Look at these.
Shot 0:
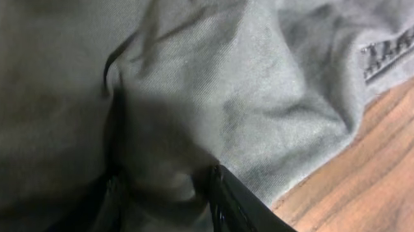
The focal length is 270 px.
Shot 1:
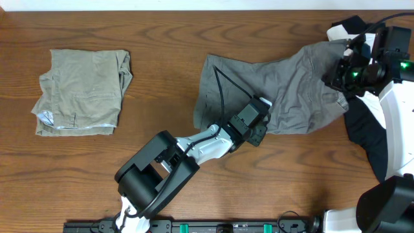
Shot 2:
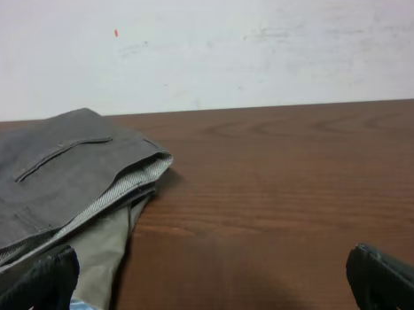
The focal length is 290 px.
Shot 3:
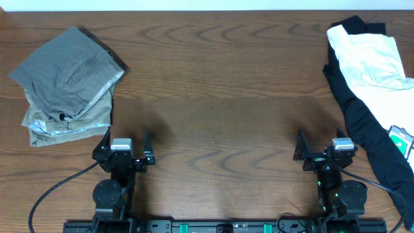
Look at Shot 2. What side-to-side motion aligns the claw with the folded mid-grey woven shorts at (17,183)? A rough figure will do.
left by 9 in

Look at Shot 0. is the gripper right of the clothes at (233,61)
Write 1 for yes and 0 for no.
0

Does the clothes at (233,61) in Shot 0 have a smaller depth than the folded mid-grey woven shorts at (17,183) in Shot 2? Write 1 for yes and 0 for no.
1

